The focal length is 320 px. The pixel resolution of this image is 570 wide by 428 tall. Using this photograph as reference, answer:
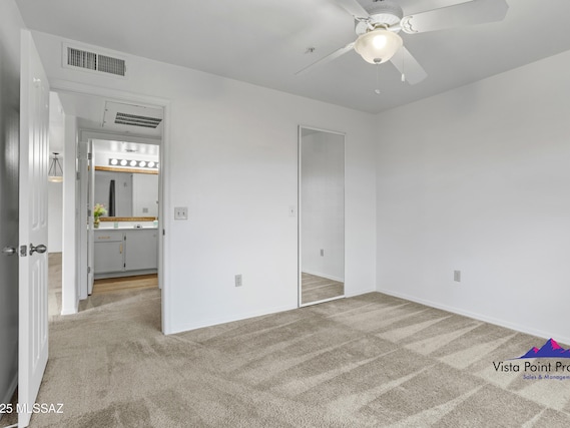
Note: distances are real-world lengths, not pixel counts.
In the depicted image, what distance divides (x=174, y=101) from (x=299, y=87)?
1281mm

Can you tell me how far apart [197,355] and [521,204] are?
3077 mm

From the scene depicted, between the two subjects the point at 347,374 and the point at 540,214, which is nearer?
the point at 347,374

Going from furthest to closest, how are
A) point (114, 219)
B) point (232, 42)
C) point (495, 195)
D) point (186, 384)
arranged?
point (114, 219), point (495, 195), point (232, 42), point (186, 384)

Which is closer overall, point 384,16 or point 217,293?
point 384,16

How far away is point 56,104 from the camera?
12.7 feet

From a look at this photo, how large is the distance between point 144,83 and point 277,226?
1.85 metres

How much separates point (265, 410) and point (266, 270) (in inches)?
69.9

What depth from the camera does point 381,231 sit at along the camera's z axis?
14.2ft

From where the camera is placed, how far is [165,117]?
2955mm

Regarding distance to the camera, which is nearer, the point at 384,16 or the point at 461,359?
the point at 384,16

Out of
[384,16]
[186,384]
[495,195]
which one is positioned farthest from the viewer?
[495,195]

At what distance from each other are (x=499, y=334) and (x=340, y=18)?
2.93 meters

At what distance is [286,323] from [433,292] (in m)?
1.76

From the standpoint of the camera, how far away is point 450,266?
349cm

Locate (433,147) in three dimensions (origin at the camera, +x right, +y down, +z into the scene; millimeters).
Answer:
(1709, -762, 3678)

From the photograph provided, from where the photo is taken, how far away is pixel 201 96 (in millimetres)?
3120

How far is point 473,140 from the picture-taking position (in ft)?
10.7

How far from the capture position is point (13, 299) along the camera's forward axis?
6.84ft

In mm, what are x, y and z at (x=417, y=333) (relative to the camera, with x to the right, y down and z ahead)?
(1197, 1077, 2894)

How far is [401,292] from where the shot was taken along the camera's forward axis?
13.3 ft

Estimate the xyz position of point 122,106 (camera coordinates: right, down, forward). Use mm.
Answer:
(-1657, -1098, 3389)

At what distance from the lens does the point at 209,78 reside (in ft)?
10.4
